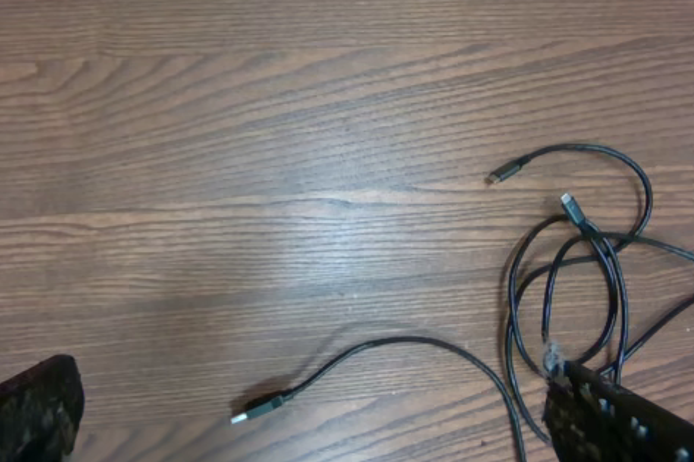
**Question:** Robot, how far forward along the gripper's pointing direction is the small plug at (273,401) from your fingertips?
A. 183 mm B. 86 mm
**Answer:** A

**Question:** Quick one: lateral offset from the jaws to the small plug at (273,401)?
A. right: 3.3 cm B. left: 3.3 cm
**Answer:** B

